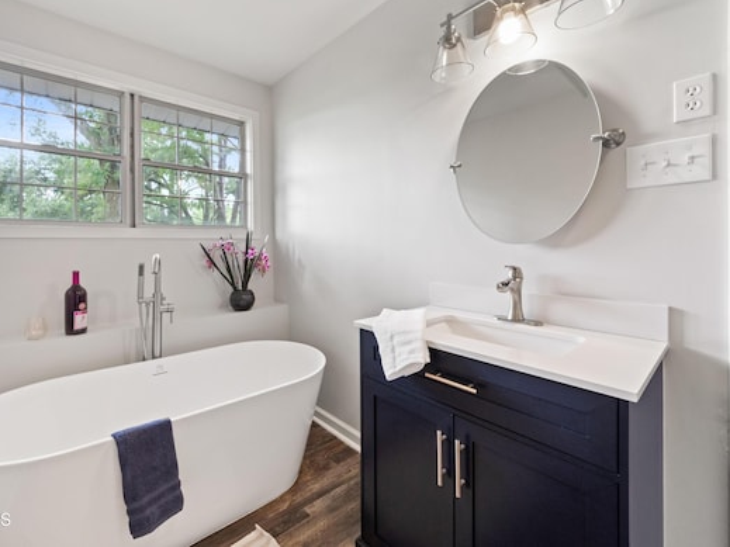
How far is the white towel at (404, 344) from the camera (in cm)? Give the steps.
Endpoints: (390, 309), (390, 381)
Physical size ~ 25.0 cm
Size in pixels = 381 - 309 = 72 px
Focal length ~ 350 px
Depth = focal length * physical size / size in pixels = 350 * 25.0 / 72 = 121.5 cm
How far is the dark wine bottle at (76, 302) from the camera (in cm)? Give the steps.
Endpoints: (76, 270), (76, 334)
Physical size ~ 36.7 cm
Size in pixels = 334 - 270 = 64 px
Depth = focal length * physical size / size in pixels = 350 * 36.7 / 64 = 200.7 cm
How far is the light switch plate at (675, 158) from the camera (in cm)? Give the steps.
Endpoints: (626, 166), (713, 157)
Physical size ~ 27.0 cm
Size in pixels = sqrt((713 - 626)**2 + (166 - 157)**2) = 87 px
Depth = focal length * physical size / size in pixels = 350 * 27.0 / 87 = 108.6 cm
